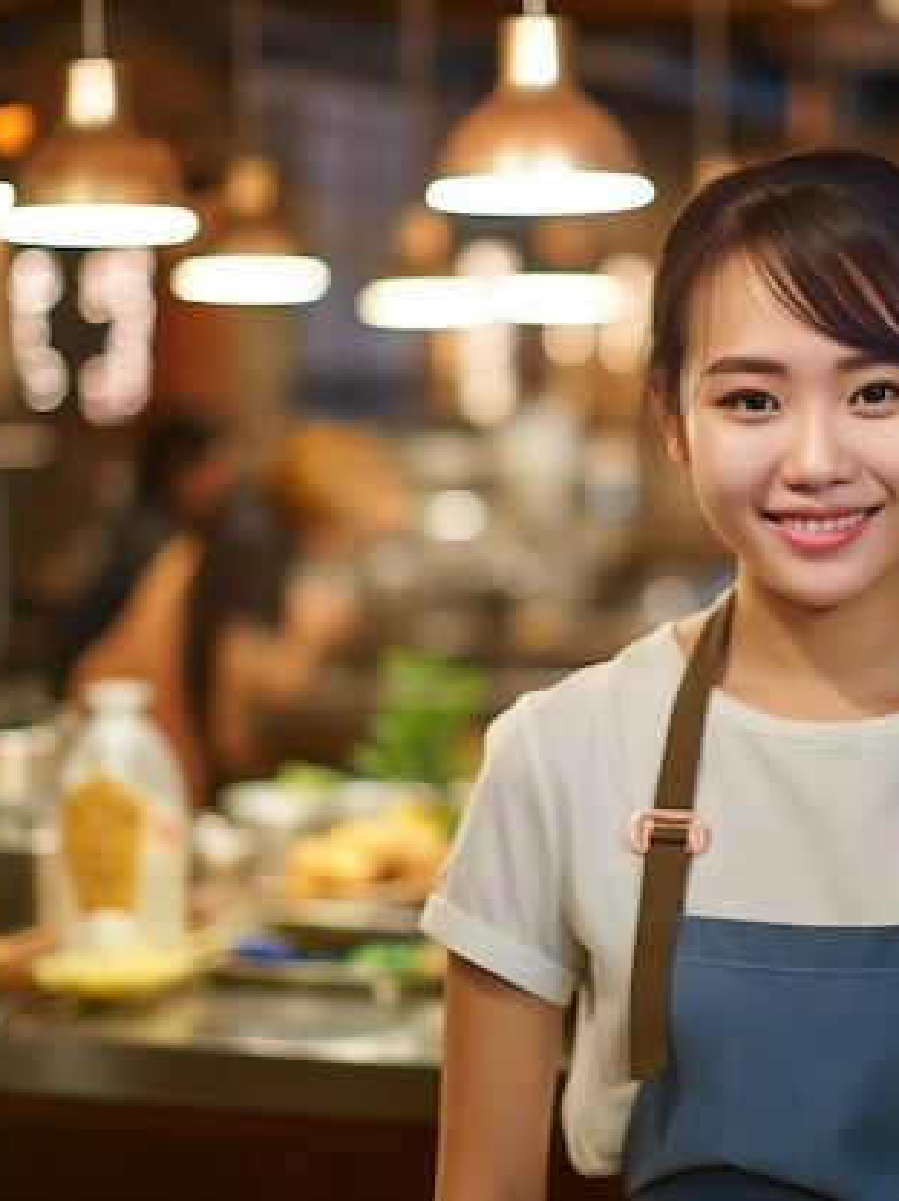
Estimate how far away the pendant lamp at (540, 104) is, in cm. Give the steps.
Edges: (426, 190), (655, 190)
Actual span ≈ 28.5 cm
Span in the image = 655 - 426 = 229 px
Focal length ≈ 2530 px
Distance = focal length * actual span / span in the image = 2530 * 28.5 / 229 = 314.9 cm
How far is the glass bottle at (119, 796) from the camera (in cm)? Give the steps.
Edges: (120, 677), (120, 946)
Actual span ≈ 39.2 cm
Span in the image = 946 - 677 = 269 px
Distance = focal length * actual span / span in the image = 2530 * 39.2 / 269 = 368.7 cm
